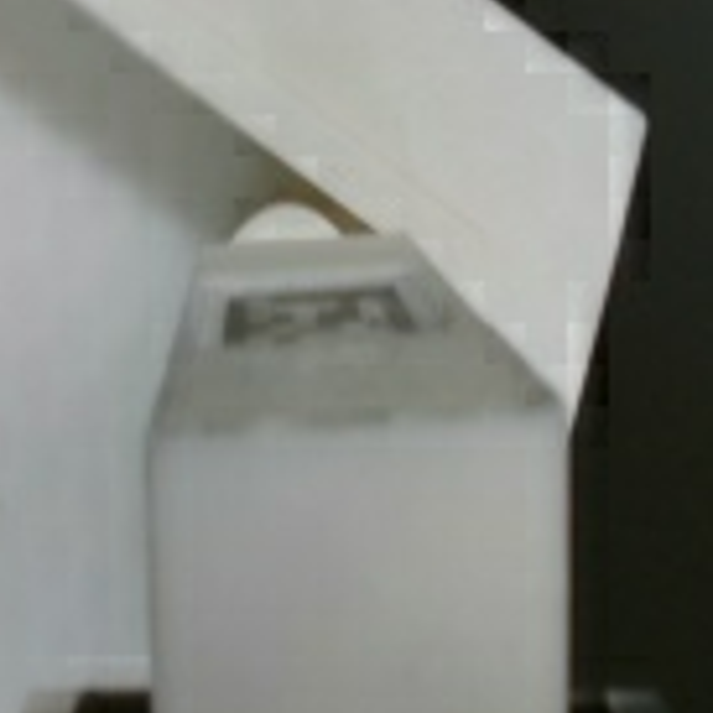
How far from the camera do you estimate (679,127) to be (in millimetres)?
166

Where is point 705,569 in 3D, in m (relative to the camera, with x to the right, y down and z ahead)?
(0.070, 0.024, 0.173)

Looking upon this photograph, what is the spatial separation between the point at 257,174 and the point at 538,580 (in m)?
0.103

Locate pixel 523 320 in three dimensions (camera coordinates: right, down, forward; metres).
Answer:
(0.027, -0.003, 0.138)

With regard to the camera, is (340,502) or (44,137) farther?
(44,137)

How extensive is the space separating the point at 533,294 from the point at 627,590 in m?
0.053

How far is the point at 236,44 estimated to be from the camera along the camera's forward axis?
13.1 centimetres

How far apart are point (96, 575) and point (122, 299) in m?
0.032

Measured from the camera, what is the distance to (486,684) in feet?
0.207

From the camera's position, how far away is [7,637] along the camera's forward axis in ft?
0.526

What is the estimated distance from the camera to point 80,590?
16.1 centimetres

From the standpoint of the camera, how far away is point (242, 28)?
0.131 m

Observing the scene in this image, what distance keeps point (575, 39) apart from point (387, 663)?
0.390 ft

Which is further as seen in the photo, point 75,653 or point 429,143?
point 75,653

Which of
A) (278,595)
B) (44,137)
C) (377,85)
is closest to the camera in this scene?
(278,595)

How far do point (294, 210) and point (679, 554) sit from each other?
3.44 inches

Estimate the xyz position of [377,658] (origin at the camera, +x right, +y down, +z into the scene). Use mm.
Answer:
(2, 13, 62)

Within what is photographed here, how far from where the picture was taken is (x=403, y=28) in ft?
0.437

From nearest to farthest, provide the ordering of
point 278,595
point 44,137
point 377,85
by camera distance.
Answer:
point 278,595, point 377,85, point 44,137

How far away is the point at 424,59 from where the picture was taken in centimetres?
13.4

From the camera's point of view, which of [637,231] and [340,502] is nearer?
[340,502]

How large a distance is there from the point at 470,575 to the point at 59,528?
0.388ft

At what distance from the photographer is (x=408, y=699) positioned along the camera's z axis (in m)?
0.062
